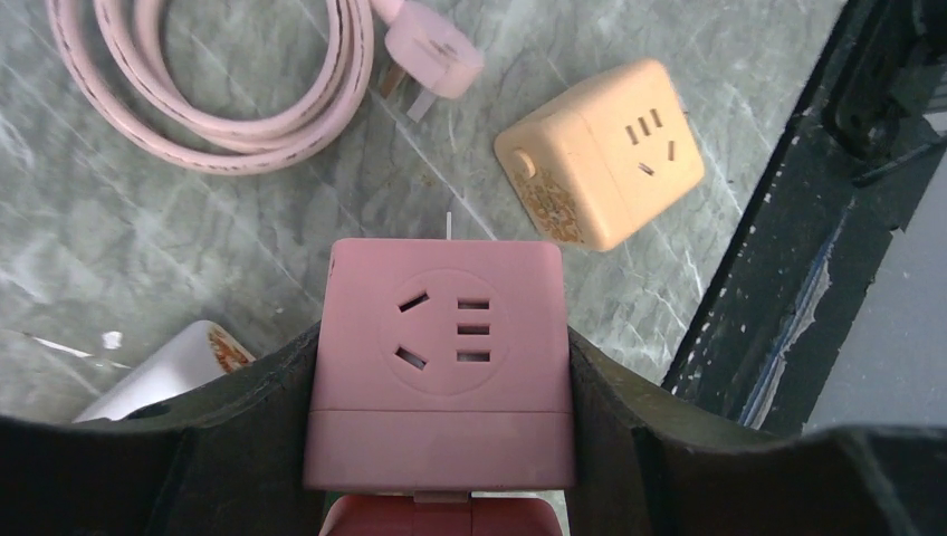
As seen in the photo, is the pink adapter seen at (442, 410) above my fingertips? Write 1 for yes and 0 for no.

0.

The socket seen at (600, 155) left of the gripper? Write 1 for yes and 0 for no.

0

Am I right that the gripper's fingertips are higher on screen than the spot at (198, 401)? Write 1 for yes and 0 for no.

1.

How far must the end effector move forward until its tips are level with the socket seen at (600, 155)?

About 2.5 inches.

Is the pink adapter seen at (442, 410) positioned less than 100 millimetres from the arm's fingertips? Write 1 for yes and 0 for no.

1

